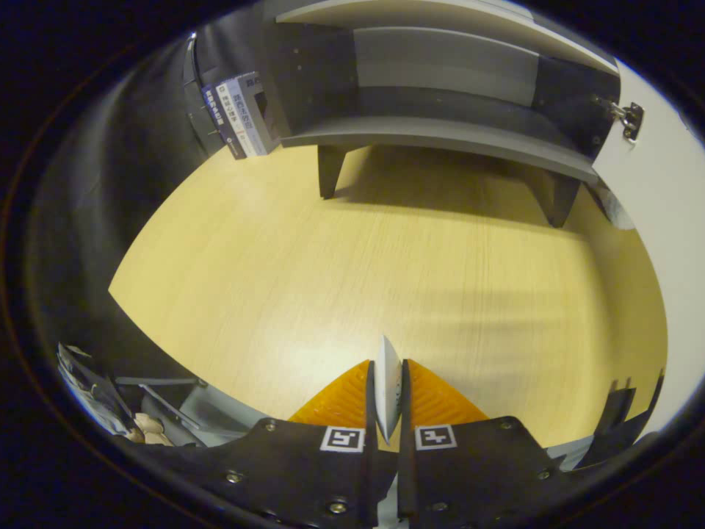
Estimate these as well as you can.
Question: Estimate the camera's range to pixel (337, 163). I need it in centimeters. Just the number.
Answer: 29.2

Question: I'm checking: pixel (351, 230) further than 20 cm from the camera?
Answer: Yes.

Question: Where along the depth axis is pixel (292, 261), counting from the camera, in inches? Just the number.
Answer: 10.8

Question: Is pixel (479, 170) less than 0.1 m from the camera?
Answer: No.

